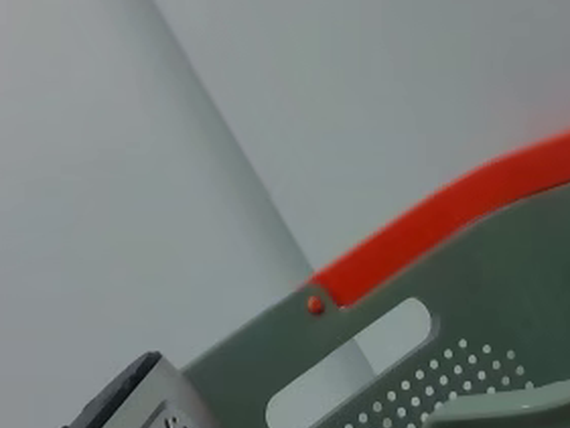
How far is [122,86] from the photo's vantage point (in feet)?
2.875

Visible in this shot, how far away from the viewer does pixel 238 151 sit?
0.907m

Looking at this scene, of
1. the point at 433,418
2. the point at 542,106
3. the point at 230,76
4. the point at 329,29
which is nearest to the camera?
the point at 433,418

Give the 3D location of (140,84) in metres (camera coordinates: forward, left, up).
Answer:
(0.881, 0.101, 0.091)

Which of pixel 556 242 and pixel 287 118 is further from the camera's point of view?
pixel 287 118

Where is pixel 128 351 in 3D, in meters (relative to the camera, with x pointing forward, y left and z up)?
(0.870, 0.111, -0.098)

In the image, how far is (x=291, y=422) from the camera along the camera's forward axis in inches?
36.30

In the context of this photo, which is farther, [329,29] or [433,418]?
[329,29]

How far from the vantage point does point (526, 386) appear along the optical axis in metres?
0.660

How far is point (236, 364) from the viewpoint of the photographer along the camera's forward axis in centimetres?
60.1

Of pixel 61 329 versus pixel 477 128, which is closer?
pixel 477 128

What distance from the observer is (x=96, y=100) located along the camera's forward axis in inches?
34.23

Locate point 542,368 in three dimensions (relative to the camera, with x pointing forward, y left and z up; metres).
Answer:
(0.659, -0.140, -0.084)

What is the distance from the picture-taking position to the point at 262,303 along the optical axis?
2.972 ft

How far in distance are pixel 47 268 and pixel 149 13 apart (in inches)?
7.67

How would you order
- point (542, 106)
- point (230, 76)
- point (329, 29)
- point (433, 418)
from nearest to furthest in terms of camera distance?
point (433, 418), point (542, 106), point (329, 29), point (230, 76)

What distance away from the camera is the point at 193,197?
89.2 centimetres

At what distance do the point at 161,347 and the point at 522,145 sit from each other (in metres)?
0.335

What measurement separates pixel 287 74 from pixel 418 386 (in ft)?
0.807

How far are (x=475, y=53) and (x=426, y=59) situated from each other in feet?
0.129

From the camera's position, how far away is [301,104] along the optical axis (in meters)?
0.800

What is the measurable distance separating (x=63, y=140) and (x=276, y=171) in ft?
0.485

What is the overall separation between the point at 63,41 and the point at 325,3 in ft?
0.718
